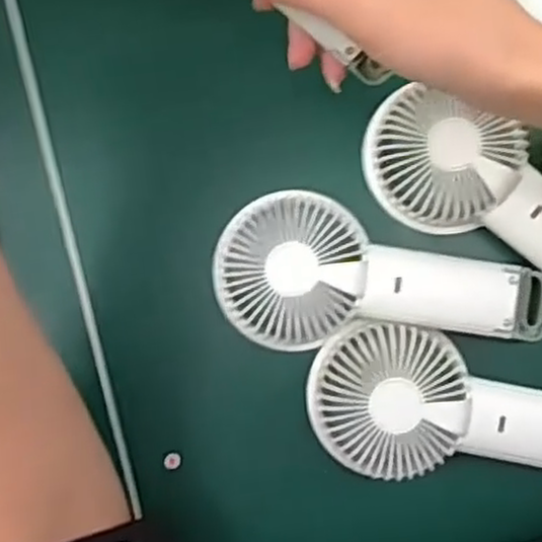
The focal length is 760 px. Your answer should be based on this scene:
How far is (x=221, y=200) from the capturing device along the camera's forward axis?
486 mm

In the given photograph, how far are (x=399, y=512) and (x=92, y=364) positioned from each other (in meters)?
0.197

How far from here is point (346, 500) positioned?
44.2 centimetres

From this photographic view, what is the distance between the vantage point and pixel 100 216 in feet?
1.522

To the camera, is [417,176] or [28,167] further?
[28,167]

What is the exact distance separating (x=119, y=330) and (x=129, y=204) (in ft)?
0.253

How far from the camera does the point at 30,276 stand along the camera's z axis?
459mm

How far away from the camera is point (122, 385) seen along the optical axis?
0.455 m

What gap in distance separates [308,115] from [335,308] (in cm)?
14.2

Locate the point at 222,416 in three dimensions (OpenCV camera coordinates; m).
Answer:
(-0.028, 0.086, 0.456)

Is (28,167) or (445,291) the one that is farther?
(28,167)

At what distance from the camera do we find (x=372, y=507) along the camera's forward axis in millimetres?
440

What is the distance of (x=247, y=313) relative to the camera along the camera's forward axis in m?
0.426

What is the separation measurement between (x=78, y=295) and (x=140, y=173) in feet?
0.271

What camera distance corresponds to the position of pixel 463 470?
434mm

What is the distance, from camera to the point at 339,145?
49.0 cm

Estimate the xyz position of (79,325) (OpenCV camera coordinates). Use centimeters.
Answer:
(-11.3, 3.2, 45.6)

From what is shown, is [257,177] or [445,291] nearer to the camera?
[445,291]

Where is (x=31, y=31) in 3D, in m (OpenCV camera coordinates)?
(-0.143, -0.144, 0.456)

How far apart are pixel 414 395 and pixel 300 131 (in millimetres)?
187

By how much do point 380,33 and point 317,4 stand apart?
2.9 cm
